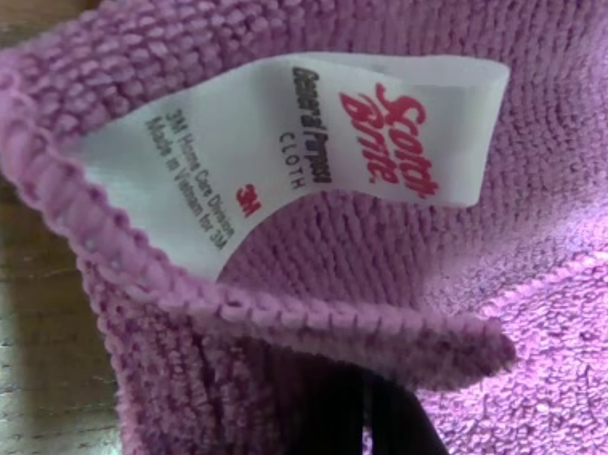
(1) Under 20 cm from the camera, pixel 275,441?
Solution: yes
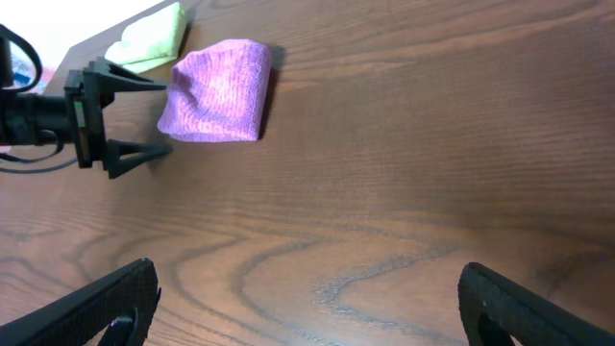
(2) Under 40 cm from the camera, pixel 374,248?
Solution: yes
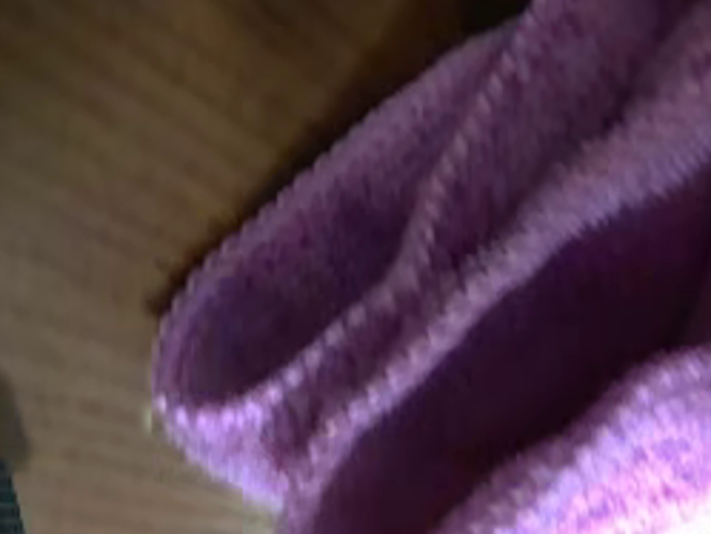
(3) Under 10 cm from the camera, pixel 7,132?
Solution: yes
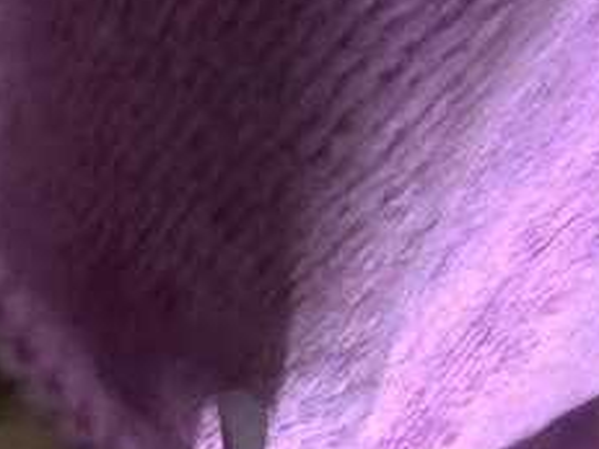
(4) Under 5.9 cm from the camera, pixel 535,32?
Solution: no
